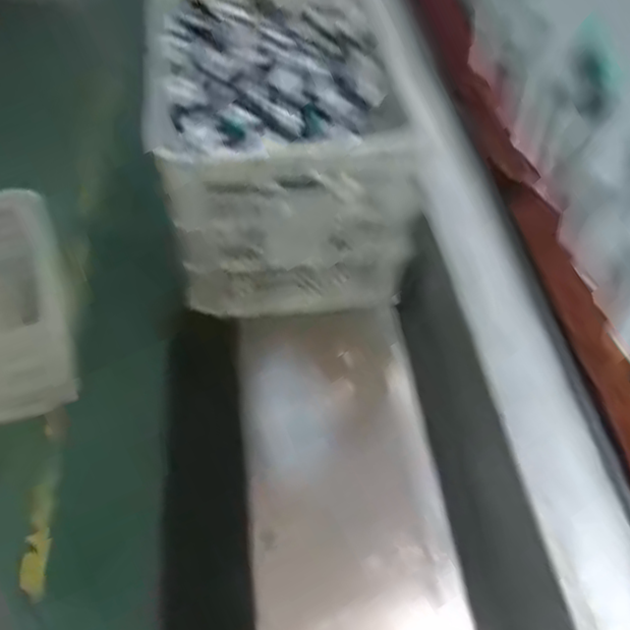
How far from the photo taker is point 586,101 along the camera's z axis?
0.829 metres

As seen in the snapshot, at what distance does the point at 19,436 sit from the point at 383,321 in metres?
1.101

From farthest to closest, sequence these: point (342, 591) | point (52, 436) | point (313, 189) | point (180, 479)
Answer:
point (180, 479)
point (52, 436)
point (313, 189)
point (342, 591)

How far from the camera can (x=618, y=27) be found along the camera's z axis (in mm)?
1086

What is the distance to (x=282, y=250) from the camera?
105.4cm

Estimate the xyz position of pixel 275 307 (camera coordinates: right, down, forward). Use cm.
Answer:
(-6.1, -1.0, 115.3)

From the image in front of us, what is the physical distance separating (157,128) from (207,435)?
1121mm

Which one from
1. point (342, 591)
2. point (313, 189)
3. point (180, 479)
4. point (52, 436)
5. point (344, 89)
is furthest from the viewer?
point (180, 479)

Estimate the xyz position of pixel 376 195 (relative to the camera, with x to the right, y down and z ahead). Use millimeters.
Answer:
(83, -161, 1028)

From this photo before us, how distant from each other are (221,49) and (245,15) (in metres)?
0.188

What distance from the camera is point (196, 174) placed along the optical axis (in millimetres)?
951

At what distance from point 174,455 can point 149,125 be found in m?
1.161

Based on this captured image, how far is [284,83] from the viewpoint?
3.560ft

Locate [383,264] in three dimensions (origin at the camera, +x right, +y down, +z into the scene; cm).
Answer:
(10.1, -7.5, 111.9)

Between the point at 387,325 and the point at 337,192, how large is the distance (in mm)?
253

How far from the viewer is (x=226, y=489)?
6.846 feet

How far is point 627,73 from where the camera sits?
1126mm

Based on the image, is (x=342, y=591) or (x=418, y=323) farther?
(x=418, y=323)

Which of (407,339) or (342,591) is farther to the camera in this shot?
(407,339)

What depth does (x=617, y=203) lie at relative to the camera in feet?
2.472

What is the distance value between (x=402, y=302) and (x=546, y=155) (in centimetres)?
33.3

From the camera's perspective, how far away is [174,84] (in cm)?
100.5
